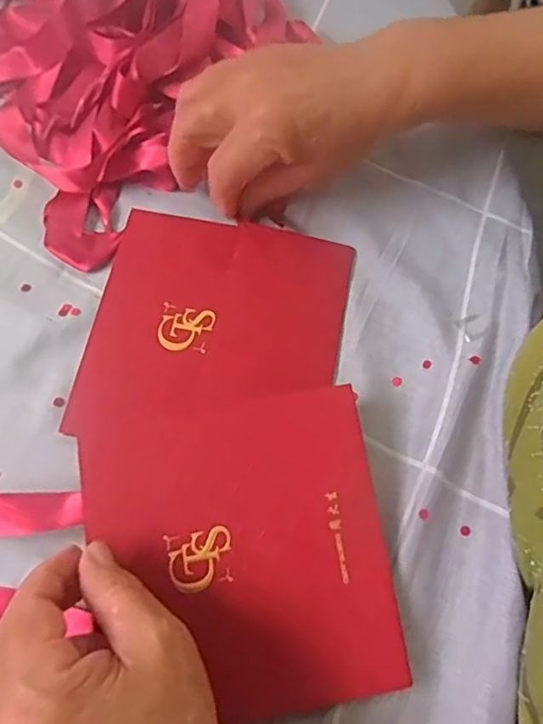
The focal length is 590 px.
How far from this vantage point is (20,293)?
361 millimetres

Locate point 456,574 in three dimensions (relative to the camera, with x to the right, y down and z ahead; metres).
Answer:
(0.093, 0.105, 0.294)

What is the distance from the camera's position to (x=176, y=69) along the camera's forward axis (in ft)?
1.211

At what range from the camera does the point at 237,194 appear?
32.8 cm

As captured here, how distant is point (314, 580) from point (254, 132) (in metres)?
0.220

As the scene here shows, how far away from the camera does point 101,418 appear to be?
32.1 cm

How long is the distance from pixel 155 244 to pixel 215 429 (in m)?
0.125

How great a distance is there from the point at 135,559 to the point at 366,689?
12.0 cm

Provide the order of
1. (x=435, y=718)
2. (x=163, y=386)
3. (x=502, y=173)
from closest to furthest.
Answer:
(x=435, y=718), (x=163, y=386), (x=502, y=173)

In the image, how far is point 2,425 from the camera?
339mm

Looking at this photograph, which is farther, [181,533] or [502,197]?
[502,197]

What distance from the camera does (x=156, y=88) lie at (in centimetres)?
37.0

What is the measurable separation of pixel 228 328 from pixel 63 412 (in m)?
0.101

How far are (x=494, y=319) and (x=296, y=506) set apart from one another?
0.153 metres

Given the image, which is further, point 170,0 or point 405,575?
point 170,0

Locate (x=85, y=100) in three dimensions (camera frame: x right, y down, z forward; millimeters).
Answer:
(-120, -169, 377)

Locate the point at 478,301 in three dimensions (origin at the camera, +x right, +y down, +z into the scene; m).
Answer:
(0.121, -0.035, 0.331)

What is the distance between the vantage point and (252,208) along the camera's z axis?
353 millimetres

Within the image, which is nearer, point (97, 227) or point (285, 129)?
point (285, 129)

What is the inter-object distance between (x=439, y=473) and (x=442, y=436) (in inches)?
0.73

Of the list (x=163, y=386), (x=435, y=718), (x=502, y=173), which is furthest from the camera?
(x=502, y=173)

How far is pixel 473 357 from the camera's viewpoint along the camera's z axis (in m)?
0.313

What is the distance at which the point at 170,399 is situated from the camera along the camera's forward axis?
0.319 m
